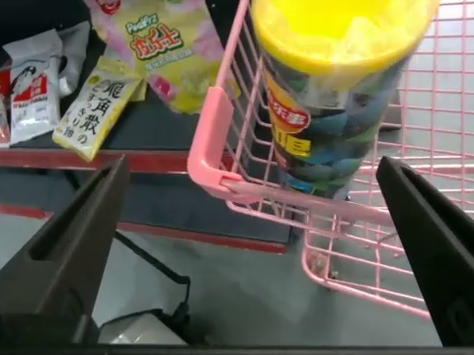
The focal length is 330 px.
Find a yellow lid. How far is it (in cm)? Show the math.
Location: (345, 37)
Opposite edges: (259, 39), (419, 39)
Apparent size = 419 - 259 = 160 px
Actual size ~ 5.7 cm
Distance from the camera = focal length * actual size / apparent size = 330 * 5.7 / 160 = 11.8 cm
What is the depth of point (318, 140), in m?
0.173
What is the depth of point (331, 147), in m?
0.179
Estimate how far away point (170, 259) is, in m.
1.025
